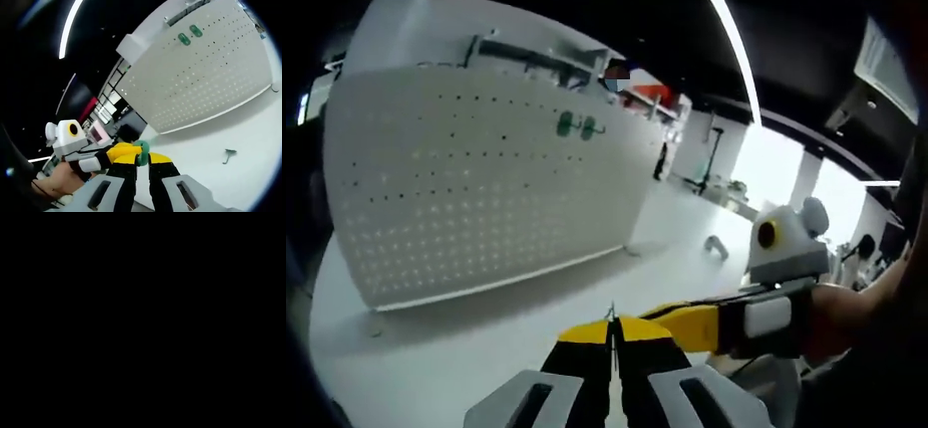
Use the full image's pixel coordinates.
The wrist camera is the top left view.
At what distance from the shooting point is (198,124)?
0.362 m

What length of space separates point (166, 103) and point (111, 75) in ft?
14.745

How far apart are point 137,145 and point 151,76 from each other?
282 mm

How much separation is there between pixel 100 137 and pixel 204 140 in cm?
87.5

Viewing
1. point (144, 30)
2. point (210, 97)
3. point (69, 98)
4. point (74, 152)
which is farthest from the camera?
point (144, 30)

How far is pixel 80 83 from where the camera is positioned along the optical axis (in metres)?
0.609

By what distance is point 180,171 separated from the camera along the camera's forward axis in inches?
9.83

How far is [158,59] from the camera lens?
0.288m

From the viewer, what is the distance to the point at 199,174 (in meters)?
0.188

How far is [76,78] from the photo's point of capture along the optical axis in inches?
23.57

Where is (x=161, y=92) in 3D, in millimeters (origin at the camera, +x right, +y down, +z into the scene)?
(76, -70, 367)

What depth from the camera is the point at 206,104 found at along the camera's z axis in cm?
30.0

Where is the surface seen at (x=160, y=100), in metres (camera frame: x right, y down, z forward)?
(0.075, -0.038, 0.395)

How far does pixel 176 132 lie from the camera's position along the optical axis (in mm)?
440

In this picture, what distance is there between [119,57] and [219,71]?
3.872 metres

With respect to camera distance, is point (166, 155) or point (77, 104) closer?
point (166, 155)

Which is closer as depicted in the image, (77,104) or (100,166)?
(100,166)
